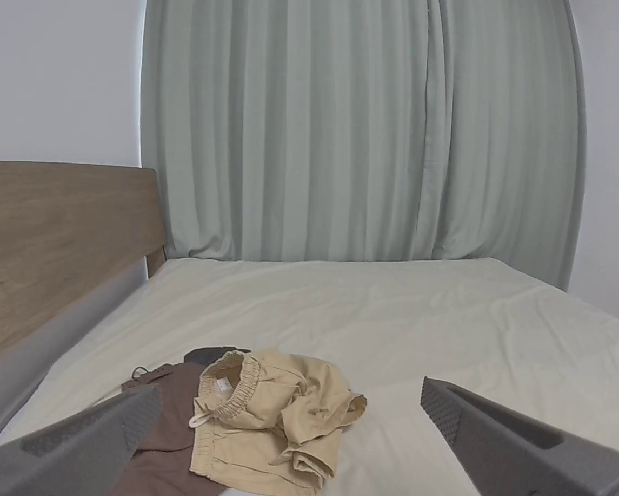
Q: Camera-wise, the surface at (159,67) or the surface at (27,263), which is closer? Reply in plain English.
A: Of the surface at (159,67) and the surface at (27,263), nearest the camera position is the surface at (27,263).
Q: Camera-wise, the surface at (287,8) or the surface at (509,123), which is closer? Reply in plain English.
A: Of the surface at (287,8) and the surface at (509,123), nearest the camera position is the surface at (287,8).
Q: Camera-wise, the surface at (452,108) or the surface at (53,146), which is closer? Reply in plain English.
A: Of the surface at (452,108) and the surface at (53,146), nearest the camera position is the surface at (53,146).
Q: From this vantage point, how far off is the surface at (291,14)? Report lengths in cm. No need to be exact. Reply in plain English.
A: The camera sees the surface at (291,14) at a depth of 115 centimetres.
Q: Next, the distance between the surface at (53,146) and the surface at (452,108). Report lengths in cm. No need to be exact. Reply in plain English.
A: Measured point to point, the surface at (53,146) and the surface at (452,108) are 183 centimetres apart.
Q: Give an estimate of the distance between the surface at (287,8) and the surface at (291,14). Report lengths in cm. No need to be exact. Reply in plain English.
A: The distance from the surface at (287,8) to the surface at (291,14) is 3 centimetres.
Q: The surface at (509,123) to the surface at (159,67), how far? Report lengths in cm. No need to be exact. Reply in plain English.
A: The segment joining the surface at (509,123) and the surface at (159,67) has a length of 199 centimetres.
